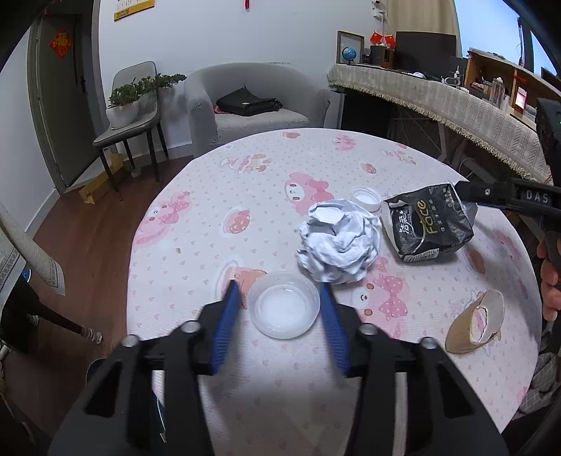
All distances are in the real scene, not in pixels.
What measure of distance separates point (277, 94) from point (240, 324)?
1337 mm

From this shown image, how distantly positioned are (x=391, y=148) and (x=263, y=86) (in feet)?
3.820

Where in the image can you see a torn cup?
(475, 323)

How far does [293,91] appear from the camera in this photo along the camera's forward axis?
103.0 centimetres

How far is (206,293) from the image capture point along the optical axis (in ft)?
0.416

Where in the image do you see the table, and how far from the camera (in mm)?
(217, 182), 220 mm

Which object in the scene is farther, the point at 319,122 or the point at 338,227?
the point at 319,122

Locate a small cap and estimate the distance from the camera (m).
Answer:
[366,198], 0.204 m

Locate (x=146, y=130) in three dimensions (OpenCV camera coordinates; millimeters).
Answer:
(-711, -548, 904)

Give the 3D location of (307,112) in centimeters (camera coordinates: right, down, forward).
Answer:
(15.2, -62.7, 100.1)

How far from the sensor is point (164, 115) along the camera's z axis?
1237 millimetres

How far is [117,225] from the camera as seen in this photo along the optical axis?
93.9cm

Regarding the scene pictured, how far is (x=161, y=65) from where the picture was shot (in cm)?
96.4

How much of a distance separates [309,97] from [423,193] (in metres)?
1.042

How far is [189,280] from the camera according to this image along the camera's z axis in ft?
0.436

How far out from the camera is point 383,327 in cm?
11.0

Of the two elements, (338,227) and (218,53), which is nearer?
(338,227)

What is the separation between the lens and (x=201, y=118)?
30.79 inches

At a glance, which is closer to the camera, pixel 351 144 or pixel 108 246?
pixel 351 144

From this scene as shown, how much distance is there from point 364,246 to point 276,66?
4.851 feet

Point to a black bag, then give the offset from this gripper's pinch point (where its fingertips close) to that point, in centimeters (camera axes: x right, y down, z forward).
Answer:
(430, 225), offset (11.5, -4.0, 0.4)
